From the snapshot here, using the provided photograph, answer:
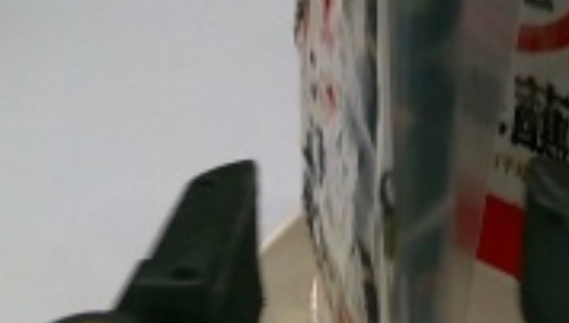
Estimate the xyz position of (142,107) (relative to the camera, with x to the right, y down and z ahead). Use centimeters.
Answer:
(-9.1, -3.5, 46.1)

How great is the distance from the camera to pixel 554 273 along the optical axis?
8.4 centimetres

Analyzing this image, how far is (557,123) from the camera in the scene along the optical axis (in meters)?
0.207

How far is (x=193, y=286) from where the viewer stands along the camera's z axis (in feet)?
0.238

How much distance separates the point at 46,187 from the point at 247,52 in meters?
0.161

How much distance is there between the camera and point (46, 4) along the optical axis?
61.2cm

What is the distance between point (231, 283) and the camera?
0.255 feet

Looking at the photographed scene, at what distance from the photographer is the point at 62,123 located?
464 millimetres

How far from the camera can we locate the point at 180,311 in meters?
0.072

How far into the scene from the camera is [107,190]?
15.80 inches

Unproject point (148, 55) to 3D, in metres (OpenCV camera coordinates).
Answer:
(-0.097, -0.076, 0.511)

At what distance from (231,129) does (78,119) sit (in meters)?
0.111

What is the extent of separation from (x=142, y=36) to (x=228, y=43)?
76 mm

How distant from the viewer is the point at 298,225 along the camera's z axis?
27.5 cm

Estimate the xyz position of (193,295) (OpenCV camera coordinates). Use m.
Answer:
(-0.009, 0.014, 0.072)
